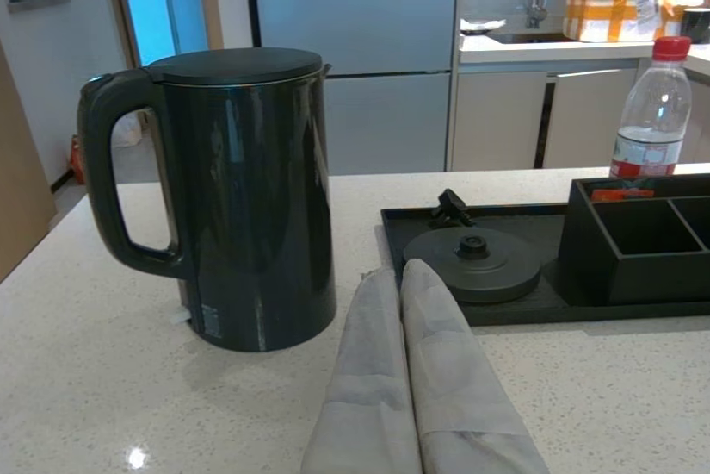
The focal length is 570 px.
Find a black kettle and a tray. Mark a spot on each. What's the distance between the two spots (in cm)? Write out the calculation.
Black kettle: pixel (232, 100), depth ≈ 38.7 cm
Tray: pixel (558, 302), depth ≈ 55.3 cm
Gap in the image plane ≈ 31.4 cm
Depth gap = 55.3 - 38.7 = 16.6 cm
Distance = √(gap in the image plane² + depth gap²) = √(31.4² + 16.6²) = 35.5 cm
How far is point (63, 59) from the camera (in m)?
3.878
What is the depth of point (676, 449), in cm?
39.7
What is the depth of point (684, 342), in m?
0.504
